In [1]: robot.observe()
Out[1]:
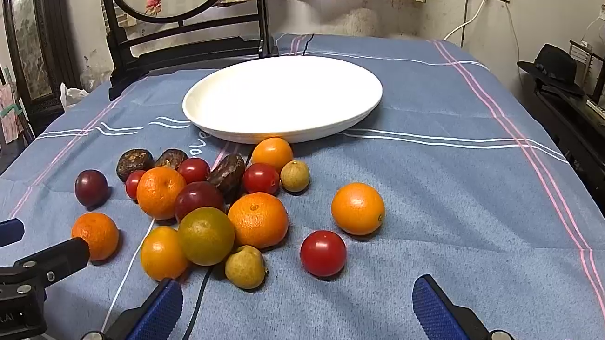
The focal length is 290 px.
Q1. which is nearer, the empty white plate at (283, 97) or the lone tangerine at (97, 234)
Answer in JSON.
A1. {"estimate": "lone tangerine"}

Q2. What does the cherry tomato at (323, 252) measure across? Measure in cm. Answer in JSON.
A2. {"estimate_cm": 2.9}

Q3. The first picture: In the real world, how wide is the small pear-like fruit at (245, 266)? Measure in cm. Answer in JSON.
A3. {"estimate_cm": 2.7}

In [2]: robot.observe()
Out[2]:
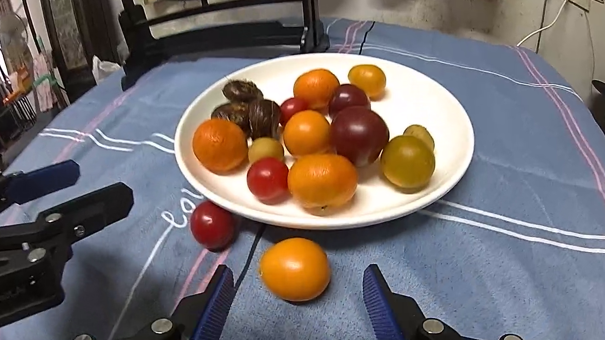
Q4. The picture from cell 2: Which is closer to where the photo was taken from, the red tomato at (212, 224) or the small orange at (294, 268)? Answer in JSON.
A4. {"estimate": "small orange"}

